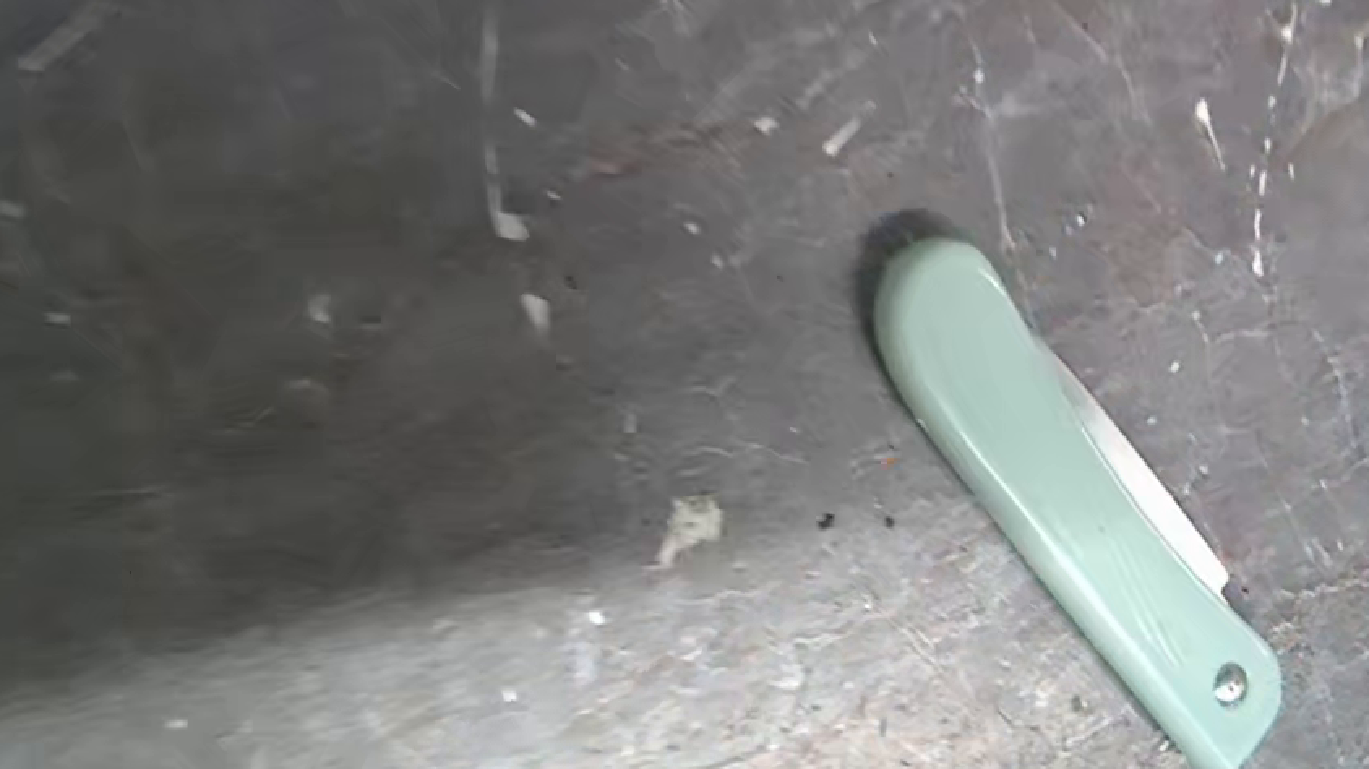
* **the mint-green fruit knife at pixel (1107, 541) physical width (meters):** 0.025
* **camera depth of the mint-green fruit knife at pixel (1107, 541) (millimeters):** 170
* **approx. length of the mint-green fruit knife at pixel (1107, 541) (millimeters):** 97
